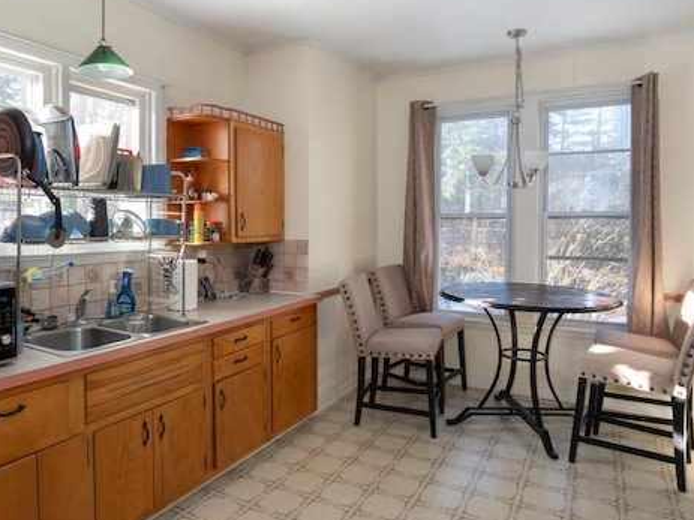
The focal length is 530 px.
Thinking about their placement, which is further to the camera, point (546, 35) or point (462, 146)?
point (462, 146)

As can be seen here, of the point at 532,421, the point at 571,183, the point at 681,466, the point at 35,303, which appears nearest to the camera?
the point at 35,303

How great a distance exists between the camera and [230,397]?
110 inches

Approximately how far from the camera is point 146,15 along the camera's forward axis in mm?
2937

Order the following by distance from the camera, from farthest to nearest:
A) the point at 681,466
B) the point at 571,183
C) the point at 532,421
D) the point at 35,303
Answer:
1. the point at 571,183
2. the point at 532,421
3. the point at 681,466
4. the point at 35,303

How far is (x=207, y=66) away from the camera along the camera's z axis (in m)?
3.44

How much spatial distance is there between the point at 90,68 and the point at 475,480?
2800mm

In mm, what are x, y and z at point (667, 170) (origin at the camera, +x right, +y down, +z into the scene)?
(2171, -619, 3849)

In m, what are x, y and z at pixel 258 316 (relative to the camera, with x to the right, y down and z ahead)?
(-0.51, 0.32, 3.00)

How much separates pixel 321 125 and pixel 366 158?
31.9 inches

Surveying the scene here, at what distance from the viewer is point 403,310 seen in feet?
14.3

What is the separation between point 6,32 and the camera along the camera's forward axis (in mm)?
2202

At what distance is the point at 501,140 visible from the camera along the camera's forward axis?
14.2 feet

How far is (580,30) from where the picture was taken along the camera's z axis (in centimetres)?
365

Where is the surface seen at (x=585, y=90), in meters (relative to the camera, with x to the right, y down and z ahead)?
(1.72, -1.24, 4.02)

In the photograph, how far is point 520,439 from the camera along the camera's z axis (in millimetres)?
3504

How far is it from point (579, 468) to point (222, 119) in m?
2.86

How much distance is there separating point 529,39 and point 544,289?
174 cm

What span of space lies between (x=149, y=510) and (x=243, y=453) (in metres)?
0.70

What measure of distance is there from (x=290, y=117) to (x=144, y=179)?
141 centimetres

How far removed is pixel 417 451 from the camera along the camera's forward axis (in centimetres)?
330

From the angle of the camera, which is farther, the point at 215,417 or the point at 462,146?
the point at 462,146

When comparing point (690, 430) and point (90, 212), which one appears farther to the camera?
point (690, 430)
